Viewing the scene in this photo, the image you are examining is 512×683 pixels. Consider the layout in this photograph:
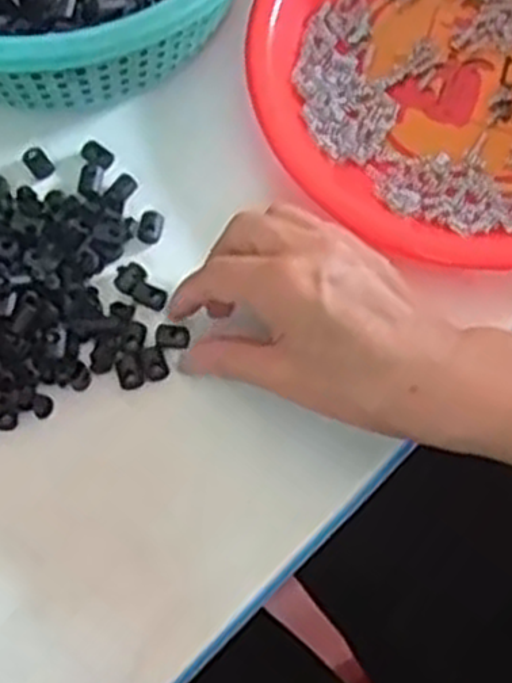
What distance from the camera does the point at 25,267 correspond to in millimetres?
463

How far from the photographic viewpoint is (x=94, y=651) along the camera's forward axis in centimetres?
42.2

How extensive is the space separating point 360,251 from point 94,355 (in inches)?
5.20

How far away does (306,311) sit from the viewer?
1.312 ft

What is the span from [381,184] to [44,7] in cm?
17.5

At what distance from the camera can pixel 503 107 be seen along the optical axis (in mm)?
499

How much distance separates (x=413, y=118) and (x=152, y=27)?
0.459ft

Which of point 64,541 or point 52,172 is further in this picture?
point 52,172

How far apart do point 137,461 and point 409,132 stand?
21.1cm

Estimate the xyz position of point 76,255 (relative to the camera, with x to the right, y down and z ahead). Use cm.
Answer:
(-8.4, -4.1, 48.1)

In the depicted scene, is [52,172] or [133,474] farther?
[52,172]

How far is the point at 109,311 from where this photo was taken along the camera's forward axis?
0.47 m

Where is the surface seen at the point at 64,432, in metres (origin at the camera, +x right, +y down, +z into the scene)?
(-0.084, 0.041, 0.455)

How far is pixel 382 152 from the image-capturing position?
49.9cm

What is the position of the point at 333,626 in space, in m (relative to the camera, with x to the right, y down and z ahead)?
(0.047, 0.171, 0.603)

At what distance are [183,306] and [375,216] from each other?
10.1 centimetres

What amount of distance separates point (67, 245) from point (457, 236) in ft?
0.60

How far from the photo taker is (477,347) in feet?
1.35

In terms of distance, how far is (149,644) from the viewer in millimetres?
424

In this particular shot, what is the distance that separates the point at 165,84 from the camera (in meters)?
0.52
